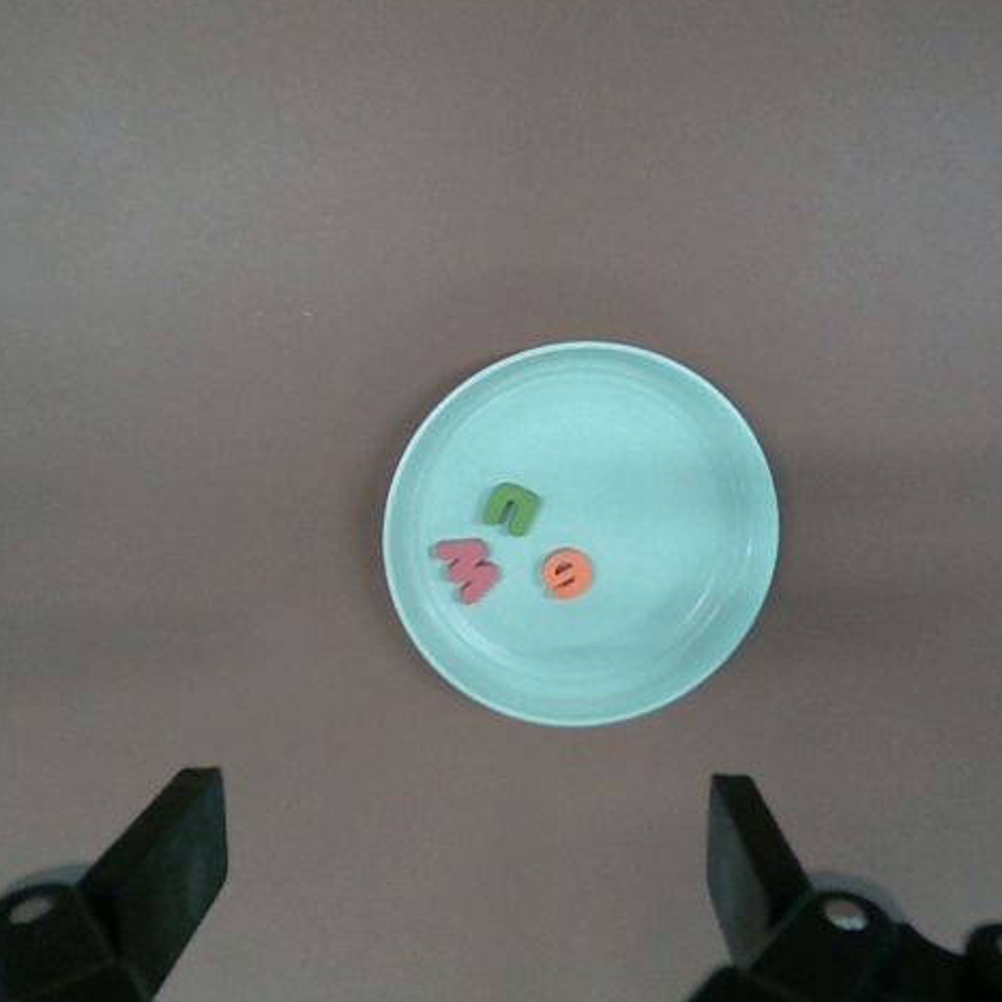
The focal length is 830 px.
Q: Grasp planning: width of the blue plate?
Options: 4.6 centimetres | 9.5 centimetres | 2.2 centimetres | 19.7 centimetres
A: 19.7 centimetres
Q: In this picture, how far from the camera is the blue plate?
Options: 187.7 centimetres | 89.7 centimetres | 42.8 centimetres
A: 42.8 centimetres
